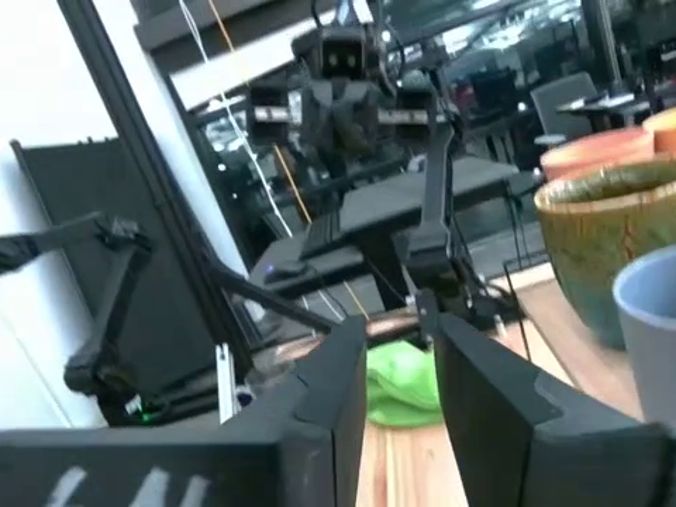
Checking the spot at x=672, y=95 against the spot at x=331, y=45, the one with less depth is the spot at x=331, y=45.
